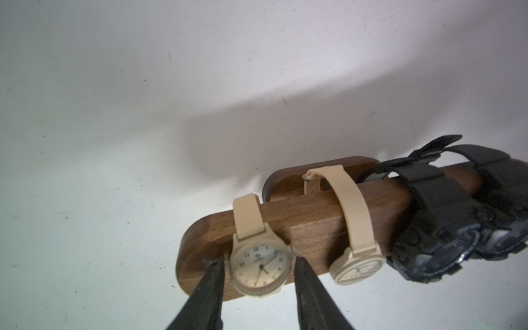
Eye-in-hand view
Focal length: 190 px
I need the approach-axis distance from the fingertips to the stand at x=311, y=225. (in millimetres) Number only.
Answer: 11
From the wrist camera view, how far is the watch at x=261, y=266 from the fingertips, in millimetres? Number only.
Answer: 5
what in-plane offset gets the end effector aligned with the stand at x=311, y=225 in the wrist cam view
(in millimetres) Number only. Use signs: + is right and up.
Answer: [+27, +16]
